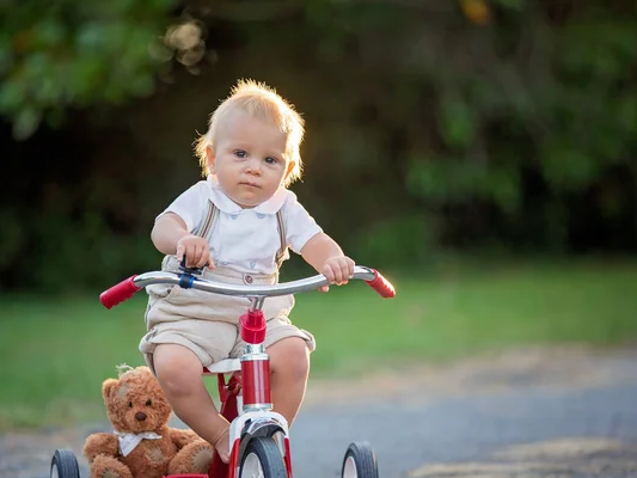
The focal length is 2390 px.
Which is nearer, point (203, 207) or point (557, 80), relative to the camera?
point (203, 207)

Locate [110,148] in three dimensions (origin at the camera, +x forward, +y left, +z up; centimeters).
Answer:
(2930, 255, 111)

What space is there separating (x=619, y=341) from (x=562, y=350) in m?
0.81

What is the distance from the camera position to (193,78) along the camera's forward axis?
92.5 ft

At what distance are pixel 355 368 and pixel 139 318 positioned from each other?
520 centimetres

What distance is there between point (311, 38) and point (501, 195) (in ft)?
10.2

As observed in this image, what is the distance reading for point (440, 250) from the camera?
33.0 meters

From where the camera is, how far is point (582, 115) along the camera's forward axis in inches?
1138

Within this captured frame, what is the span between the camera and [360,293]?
89.0 ft

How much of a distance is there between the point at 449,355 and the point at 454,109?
354 inches

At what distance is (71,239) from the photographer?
28576mm

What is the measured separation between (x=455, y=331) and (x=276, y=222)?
14.2 metres

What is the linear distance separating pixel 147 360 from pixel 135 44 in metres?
12.9

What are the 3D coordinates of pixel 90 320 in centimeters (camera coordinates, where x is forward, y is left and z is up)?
(2263, 216, -78)

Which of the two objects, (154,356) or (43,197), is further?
(43,197)

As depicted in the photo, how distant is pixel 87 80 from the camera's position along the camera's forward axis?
20.0 metres

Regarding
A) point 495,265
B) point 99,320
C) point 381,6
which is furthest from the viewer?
point 495,265

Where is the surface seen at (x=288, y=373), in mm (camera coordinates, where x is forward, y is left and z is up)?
(6992, 87, -393)

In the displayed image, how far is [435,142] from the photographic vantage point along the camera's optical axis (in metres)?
31.5

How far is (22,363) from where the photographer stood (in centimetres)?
1789

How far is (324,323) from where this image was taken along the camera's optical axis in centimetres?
2208

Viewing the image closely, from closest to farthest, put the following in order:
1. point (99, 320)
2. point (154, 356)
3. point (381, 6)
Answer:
point (154, 356)
point (99, 320)
point (381, 6)

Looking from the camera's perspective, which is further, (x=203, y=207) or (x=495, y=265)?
(x=495, y=265)
